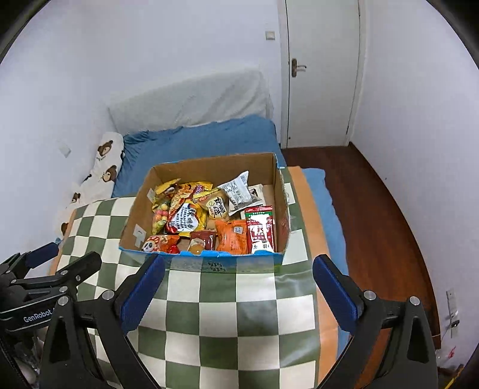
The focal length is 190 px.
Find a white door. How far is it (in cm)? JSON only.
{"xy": [323, 72], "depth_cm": 123.5}
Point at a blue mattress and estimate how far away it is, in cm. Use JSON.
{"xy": [198, 144], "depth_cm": 130.9}
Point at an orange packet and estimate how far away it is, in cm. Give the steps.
Pixel: (231, 235)
Opposite edges: (217, 237), (247, 236)
Apparent span = √((247 - 217)² + (237 - 236)²) = 30 px
Actual span ≈ 6.1 cm
Distance = focal length · actual span / apparent span = 190 · 6.1 / 30 = 38.6 cm
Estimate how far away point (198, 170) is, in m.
0.46
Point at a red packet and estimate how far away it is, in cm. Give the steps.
Pixel: (260, 229)
Opposite edges: (247, 230), (273, 228)
Apparent span = √((273 - 247)² + (230 - 228)²) = 26 px
Actual span ≈ 5.4 cm
Distance = focal length · actual span / apparent span = 190 · 5.4 / 26 = 39.5 cm
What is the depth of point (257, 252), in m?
0.27
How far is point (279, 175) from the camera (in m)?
0.36
